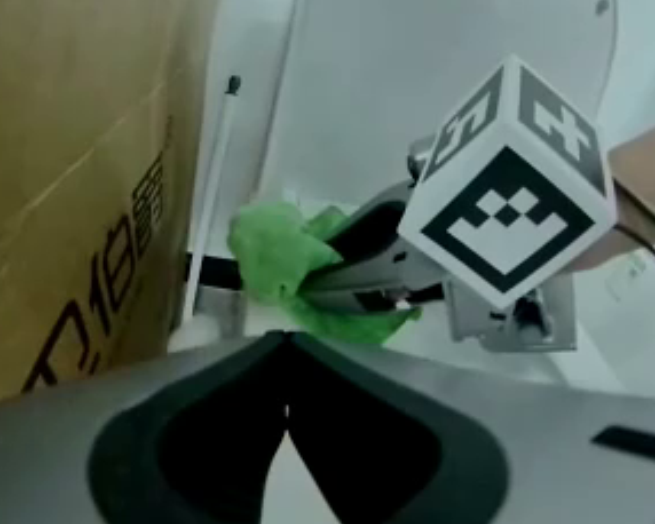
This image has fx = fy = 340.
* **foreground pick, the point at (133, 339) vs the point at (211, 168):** the point at (133, 339)
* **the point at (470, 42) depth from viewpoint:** 0.27 metres
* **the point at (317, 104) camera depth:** 0.28 metres
